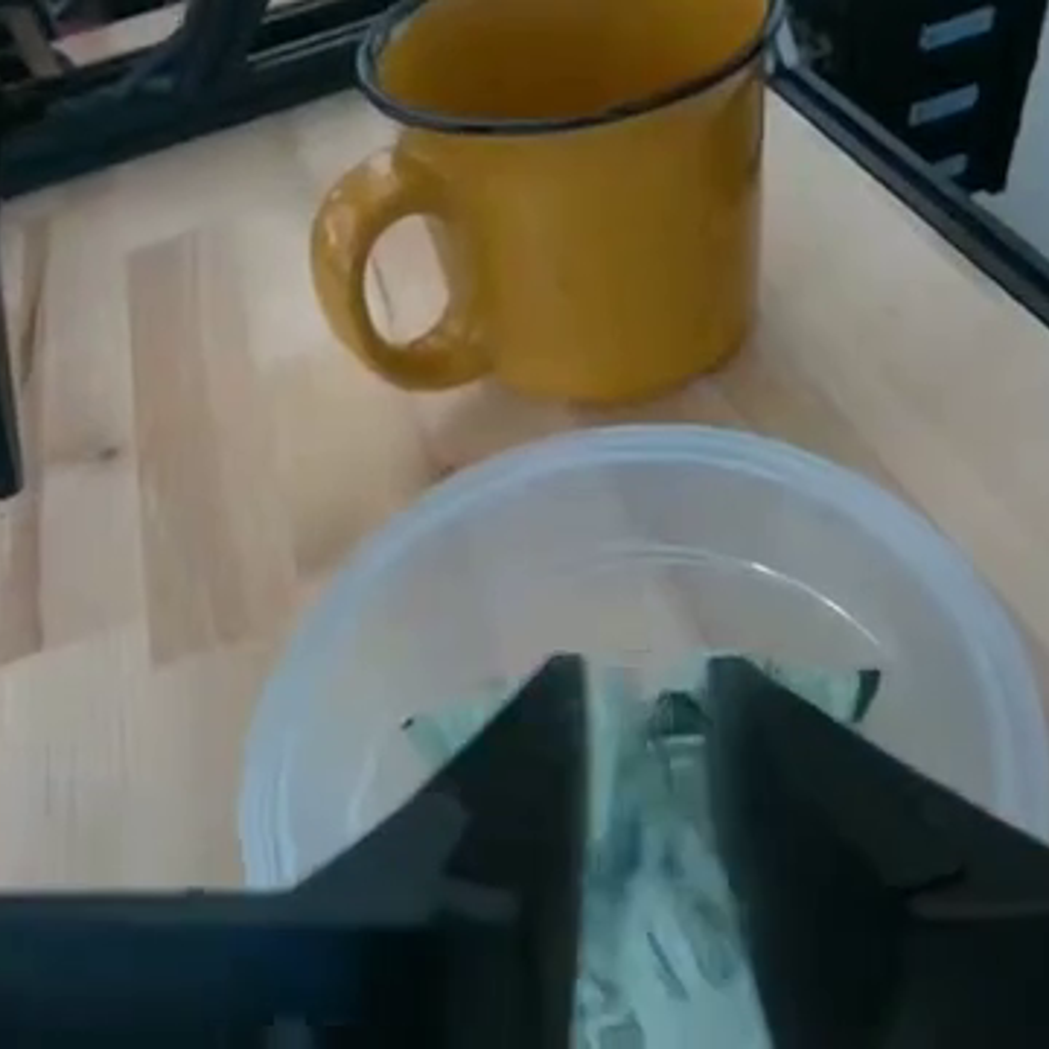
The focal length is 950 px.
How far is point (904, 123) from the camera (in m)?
0.551
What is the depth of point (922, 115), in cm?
55.1
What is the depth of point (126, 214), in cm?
40.3
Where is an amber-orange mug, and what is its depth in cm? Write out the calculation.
Pixel: (616, 243)
Endpoints: (346, 177), (755, 206)
Size in pixels = √((755 - 346)² + (206 - 177)²) = 410 px
Real size ≈ 11.0 cm
Distance from the camera = focal length · real size / size in pixels = 950 · 11.0 / 410 = 25.5 cm
